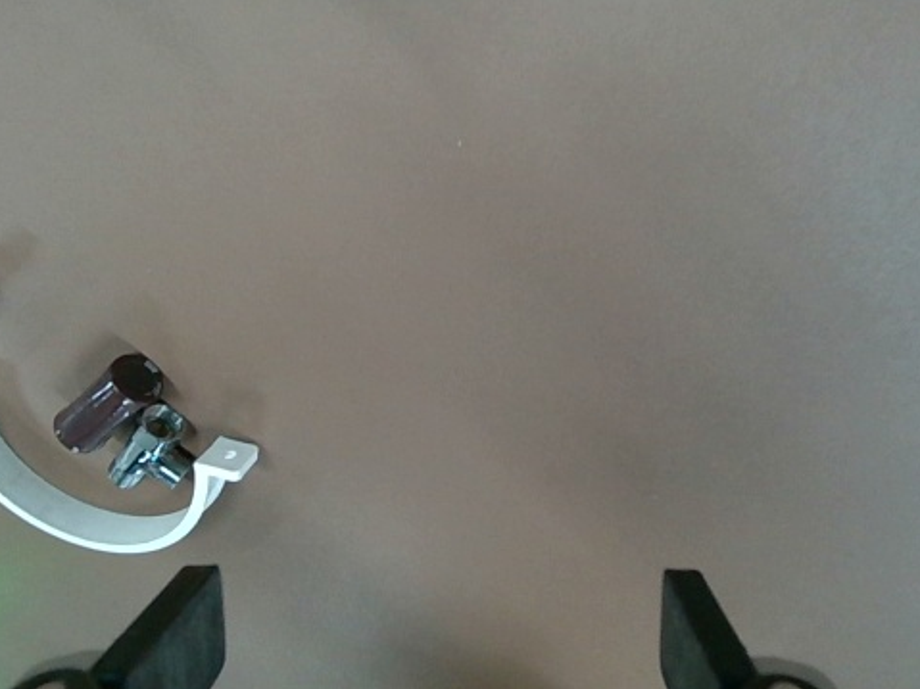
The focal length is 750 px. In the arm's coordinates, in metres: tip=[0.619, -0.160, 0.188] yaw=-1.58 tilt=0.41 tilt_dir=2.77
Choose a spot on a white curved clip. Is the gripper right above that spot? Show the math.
White curved clip: at (66, 517)
Going straight down, the gripper lands at: (529, 271)
Gap right in the picture ≈ -0.279 m
Gap up in the picture ≈ -0.171 m
Picture right, in the arm's axes = (cos(yaw), sin(yaw)) = (cos(-1.58), sin(-1.58)) = (-0.009, -1.000)
Picture up, in the arm's axes = (-sin(yaw), cos(yaw)) = (1.000, -0.009)
Move = gap right × picture right + gap up × picture up = -0.279 × (-0.009, -1.000) + (-0.171) × (1.000, -0.009) = (-0.168, 0.281) m
Target = tip + move = (0.619, -0.160) + (-0.168, 0.281) = (0.451, 0.121) m
Length of the move = √((-0.168)² + 0.281²) = 0.327 m
Lined up (within 0.02 m)? 0.327 ≥ 0.02, so no
